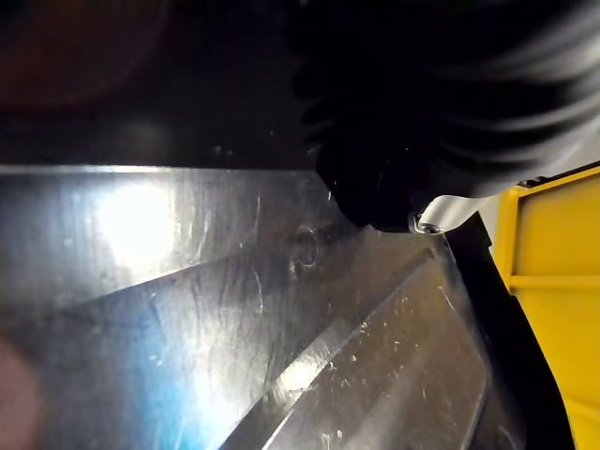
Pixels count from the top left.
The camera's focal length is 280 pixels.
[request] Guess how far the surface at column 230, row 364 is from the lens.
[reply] 0.061 metres
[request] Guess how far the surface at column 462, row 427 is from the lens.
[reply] 0.120 metres
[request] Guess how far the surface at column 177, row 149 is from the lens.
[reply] 0.057 metres
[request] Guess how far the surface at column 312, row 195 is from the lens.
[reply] 0.084 metres
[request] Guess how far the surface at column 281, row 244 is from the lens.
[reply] 0.076 metres
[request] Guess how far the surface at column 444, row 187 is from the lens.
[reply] 0.070 metres
